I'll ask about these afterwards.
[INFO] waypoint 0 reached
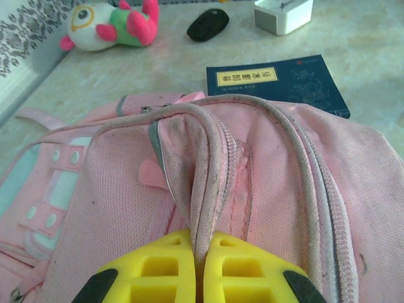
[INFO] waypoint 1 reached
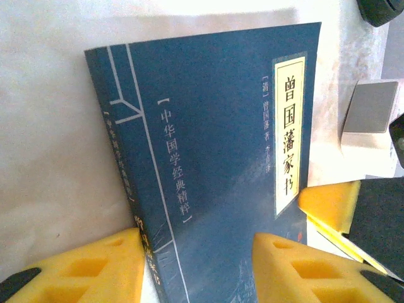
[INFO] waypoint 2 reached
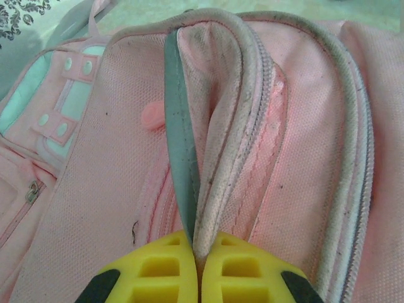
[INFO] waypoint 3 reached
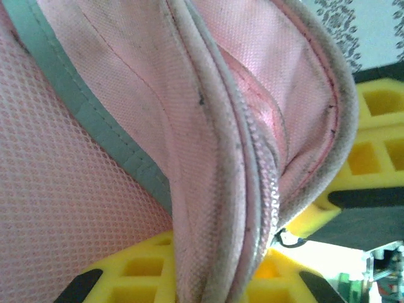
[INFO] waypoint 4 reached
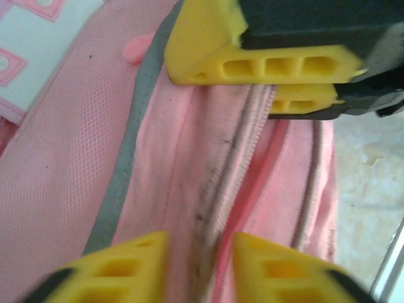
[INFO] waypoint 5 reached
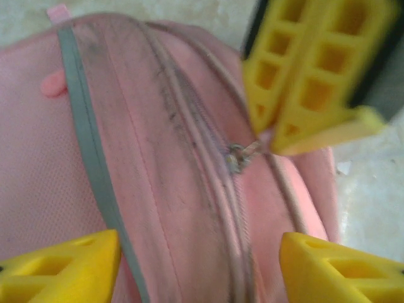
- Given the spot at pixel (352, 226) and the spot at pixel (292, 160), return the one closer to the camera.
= spot at pixel (292, 160)
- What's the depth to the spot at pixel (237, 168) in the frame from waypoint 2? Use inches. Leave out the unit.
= 3.2
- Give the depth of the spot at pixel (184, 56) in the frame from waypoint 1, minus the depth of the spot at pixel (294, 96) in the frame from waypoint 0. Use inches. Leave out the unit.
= -10.8
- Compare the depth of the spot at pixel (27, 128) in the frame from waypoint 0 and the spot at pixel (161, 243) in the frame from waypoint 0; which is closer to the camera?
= spot at pixel (161, 243) in the frame from waypoint 0
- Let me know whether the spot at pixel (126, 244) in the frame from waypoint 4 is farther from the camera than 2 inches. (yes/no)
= yes
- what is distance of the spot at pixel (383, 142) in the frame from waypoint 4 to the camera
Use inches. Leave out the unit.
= 13.2
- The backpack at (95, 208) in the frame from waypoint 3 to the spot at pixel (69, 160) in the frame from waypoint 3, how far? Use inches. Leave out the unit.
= 0.8
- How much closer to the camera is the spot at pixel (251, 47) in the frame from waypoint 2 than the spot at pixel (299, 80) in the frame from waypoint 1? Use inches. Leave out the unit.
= 1.8
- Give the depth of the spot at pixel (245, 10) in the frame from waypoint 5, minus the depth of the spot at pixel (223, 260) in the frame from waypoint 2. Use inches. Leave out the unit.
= 9.2
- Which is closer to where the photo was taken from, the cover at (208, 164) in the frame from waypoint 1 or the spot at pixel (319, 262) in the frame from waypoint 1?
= spot at pixel (319, 262) in the frame from waypoint 1
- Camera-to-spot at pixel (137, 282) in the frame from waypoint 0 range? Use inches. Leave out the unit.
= 2.3
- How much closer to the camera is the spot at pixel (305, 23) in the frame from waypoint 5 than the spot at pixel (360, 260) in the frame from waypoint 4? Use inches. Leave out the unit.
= 7.4
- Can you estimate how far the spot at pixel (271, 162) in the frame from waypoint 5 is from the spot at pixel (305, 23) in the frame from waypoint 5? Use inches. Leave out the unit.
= 2.6
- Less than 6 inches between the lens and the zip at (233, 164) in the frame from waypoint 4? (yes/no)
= yes
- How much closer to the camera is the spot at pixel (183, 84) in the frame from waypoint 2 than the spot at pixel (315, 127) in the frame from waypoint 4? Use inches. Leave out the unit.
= 1.6
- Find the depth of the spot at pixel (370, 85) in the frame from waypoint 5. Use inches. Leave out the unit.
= 2.6
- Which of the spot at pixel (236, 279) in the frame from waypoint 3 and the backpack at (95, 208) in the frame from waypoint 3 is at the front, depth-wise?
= spot at pixel (236, 279) in the frame from waypoint 3
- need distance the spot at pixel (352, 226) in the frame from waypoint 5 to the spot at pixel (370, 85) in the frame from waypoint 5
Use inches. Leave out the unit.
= 6.8
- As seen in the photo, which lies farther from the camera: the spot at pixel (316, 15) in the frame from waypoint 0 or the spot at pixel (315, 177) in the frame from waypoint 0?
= spot at pixel (316, 15) in the frame from waypoint 0
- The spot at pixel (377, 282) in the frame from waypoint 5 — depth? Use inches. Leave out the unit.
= 2.3
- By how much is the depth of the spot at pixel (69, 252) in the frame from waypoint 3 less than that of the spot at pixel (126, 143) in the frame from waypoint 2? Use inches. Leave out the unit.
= 2.3
